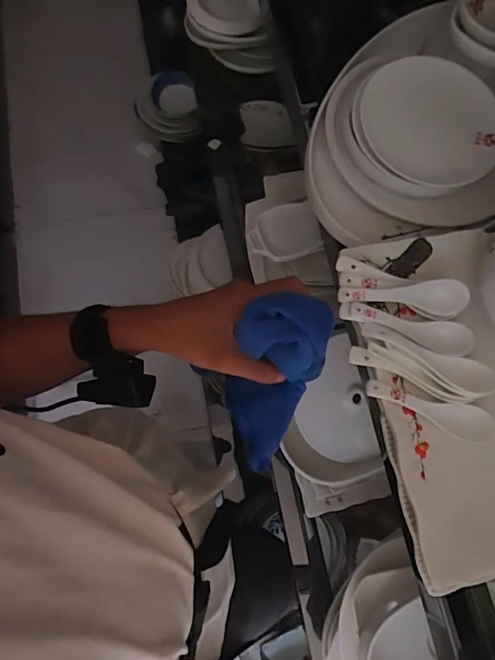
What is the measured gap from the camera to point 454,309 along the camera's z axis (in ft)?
1.502

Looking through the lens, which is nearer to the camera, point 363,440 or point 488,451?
point 488,451

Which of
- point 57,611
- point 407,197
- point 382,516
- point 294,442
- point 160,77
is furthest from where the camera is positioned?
point 160,77

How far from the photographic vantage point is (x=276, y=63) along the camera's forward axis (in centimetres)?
104.8

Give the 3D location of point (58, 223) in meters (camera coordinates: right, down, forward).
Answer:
(-0.757, -0.427, 1.797)

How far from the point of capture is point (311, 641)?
3.476 ft

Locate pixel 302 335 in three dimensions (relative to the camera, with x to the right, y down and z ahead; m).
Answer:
(0.036, 0.004, 0.296)

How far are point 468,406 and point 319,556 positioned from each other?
2.043 ft

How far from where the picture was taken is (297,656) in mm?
1039

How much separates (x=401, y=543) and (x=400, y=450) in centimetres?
27.6

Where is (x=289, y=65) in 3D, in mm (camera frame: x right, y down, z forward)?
(99, -621, 1053)

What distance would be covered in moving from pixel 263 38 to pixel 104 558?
1054 mm

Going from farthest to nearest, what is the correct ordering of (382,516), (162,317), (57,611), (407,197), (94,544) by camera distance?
1. (382,516)
2. (407,197)
3. (162,317)
4. (94,544)
5. (57,611)

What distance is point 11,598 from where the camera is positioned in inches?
8.87

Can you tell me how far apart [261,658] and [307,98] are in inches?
53.54

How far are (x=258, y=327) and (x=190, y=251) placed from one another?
1198 millimetres

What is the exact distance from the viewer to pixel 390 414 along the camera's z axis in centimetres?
44.0

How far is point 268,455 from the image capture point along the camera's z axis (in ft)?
1.294

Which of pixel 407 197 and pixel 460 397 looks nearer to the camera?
pixel 460 397

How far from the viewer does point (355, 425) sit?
2.339 feet

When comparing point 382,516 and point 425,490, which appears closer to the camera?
point 425,490

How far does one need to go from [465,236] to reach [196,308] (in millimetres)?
304

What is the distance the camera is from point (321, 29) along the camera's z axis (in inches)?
36.48
